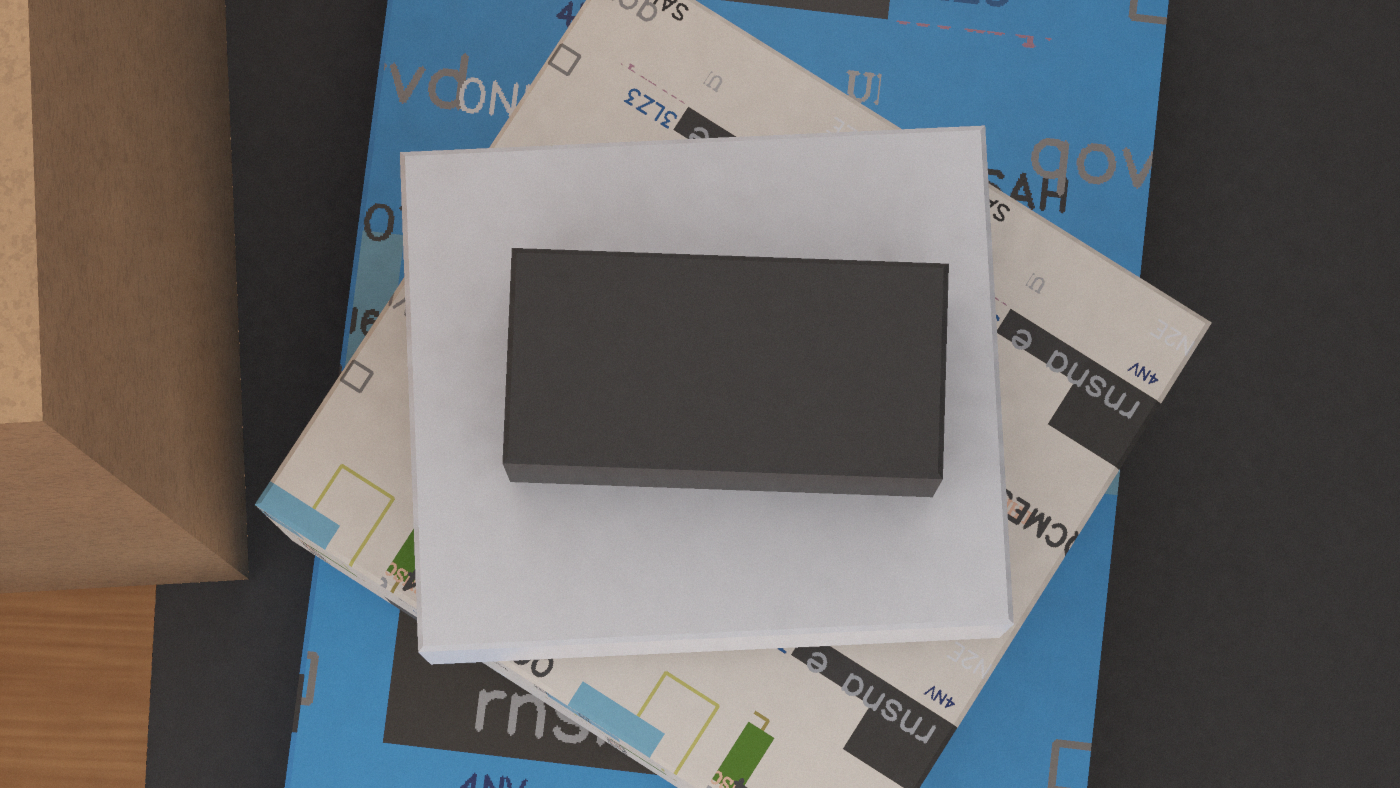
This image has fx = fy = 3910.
Which is farther away in this picture, point <188, 577> or the box at <726, 372>? Point <188, 577>
Let me check the distance from the box at <726, 372> to point <883, 461>. (in millimetres) A rough figure will do. ~26 mm
point <883, 461> further than 1100 mm from cam
(Y/N) N
In the actual world, point <702, 573> is how far from point <26, 724>? (in millimetres) A rough figure will do. ~163 mm
